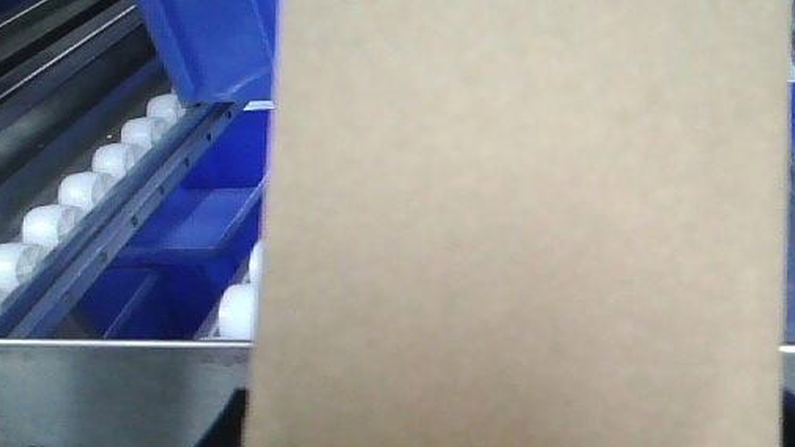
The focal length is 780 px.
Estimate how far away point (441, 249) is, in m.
0.081
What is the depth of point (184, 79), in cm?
57.5
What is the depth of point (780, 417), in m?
0.085
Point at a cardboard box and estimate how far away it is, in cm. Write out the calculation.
Pixel: (523, 189)
Endpoints: (265, 244), (784, 259)
Size in the image = √((784 - 265)² + (259 - 244)²) = 519 px
True size ≈ 5.4 cm
Distance from the camera = focal length · true size / size in the image = 780 · 5.4 / 519 = 8.1 cm
